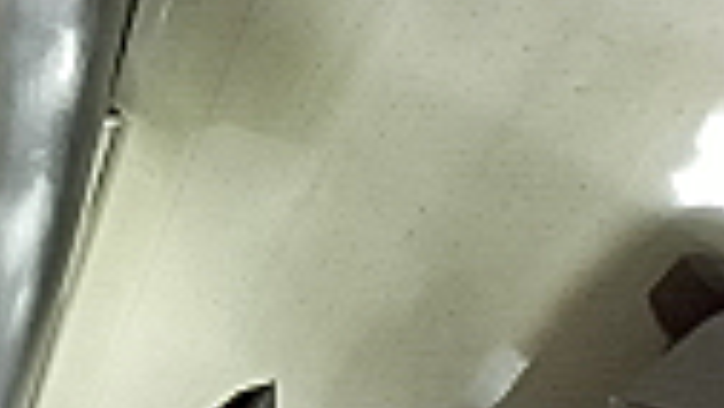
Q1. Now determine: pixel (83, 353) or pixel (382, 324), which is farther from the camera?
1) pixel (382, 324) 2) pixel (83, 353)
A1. 2)

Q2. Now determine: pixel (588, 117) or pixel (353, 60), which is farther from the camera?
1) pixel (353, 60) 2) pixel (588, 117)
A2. 1)

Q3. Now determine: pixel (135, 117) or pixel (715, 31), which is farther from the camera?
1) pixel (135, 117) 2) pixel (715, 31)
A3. 1)

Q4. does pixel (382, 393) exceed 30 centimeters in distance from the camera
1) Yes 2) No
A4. 1)

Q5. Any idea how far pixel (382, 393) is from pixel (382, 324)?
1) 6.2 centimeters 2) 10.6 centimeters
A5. 2)

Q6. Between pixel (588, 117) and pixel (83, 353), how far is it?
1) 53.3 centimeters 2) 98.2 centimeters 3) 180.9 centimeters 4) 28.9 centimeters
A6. 2)

